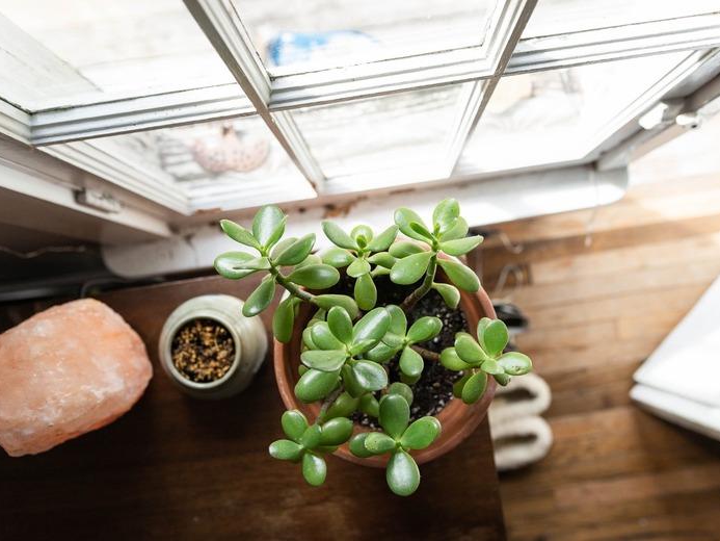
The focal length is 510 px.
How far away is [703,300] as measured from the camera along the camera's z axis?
126 centimetres

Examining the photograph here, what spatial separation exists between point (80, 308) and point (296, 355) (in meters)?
0.34

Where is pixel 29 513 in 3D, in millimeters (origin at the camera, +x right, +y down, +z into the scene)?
(-563, 413, 884)

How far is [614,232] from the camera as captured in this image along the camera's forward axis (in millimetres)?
1501

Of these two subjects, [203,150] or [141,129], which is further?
[203,150]

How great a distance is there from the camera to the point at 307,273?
579mm

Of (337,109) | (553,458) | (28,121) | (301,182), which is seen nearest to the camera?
(28,121)

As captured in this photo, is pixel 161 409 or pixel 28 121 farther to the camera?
pixel 161 409

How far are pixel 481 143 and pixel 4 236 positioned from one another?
35.0 inches

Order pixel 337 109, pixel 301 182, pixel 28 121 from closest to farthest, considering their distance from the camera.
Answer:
pixel 28 121, pixel 337 109, pixel 301 182

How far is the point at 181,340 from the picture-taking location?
2.62 ft

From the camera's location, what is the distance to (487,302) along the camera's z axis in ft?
2.32

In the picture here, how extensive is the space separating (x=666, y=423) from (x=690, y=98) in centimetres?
103

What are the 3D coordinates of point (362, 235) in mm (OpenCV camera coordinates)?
(3, -42, 621)

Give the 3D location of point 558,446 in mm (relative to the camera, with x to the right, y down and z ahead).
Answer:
(574, 509, 1476)

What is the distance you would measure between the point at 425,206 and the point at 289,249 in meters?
0.62

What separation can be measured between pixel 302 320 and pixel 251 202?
1.24 feet

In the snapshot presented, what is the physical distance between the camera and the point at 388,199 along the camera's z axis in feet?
3.63

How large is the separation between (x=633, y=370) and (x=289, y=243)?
1.30 metres

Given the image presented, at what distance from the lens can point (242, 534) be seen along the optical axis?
867mm

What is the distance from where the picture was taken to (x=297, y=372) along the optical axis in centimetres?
75

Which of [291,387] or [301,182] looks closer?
[291,387]

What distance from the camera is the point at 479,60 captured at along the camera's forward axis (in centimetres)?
64
